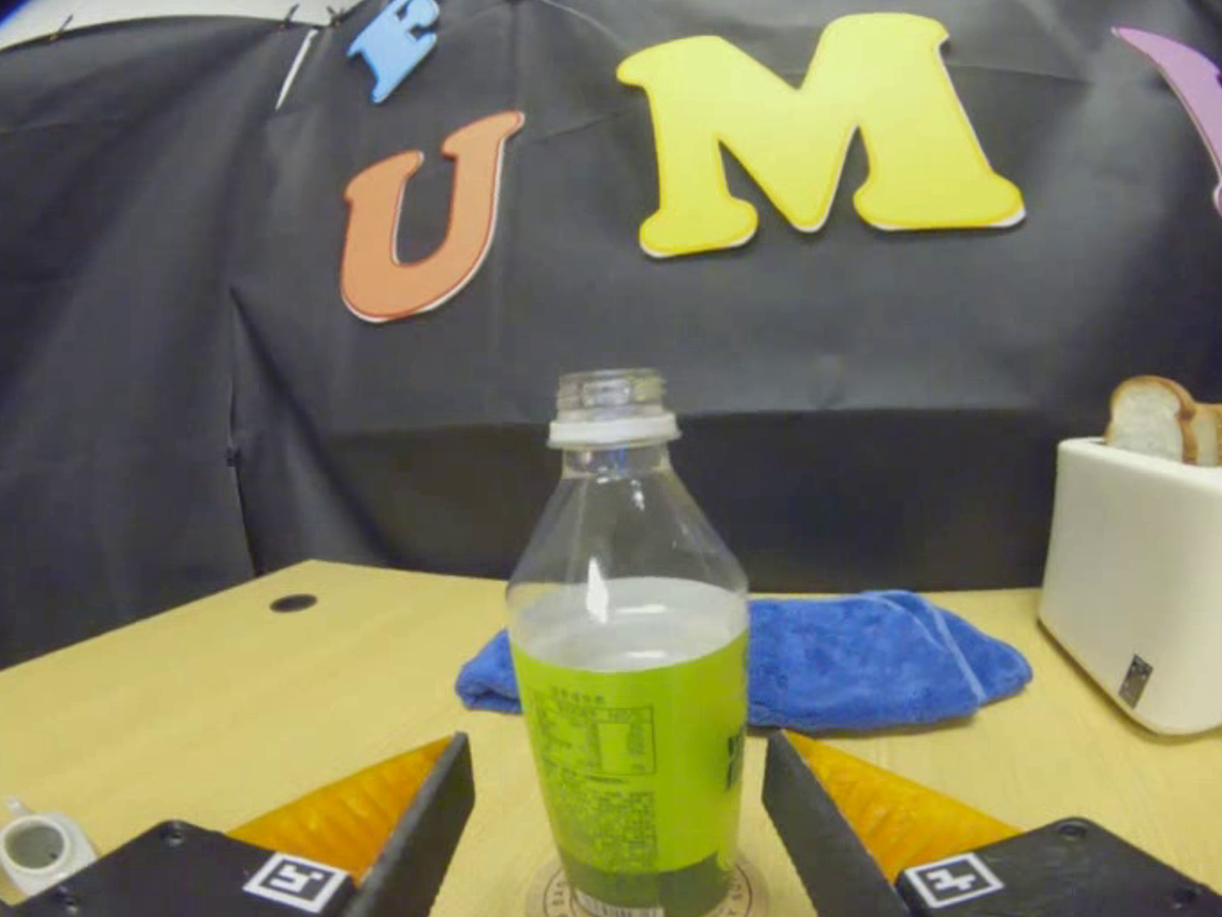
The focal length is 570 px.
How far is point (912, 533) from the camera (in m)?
0.440
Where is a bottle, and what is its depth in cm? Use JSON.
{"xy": [627, 608], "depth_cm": 12.4}
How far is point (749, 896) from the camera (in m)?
0.170
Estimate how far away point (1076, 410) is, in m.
0.343
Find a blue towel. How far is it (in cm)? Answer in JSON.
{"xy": [867, 662], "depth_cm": 33.3}
